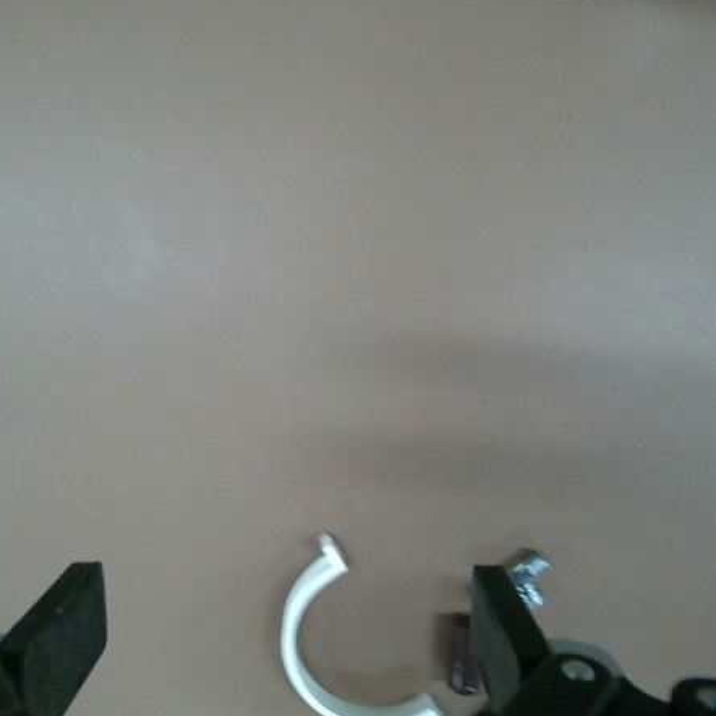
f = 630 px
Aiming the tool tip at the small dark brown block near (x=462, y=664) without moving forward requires 13 centimetres to the right and 23 centimetres down.
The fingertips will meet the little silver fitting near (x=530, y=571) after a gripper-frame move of 18 centimetres to the right, 15 centimetres down and 35 centimetres forward.
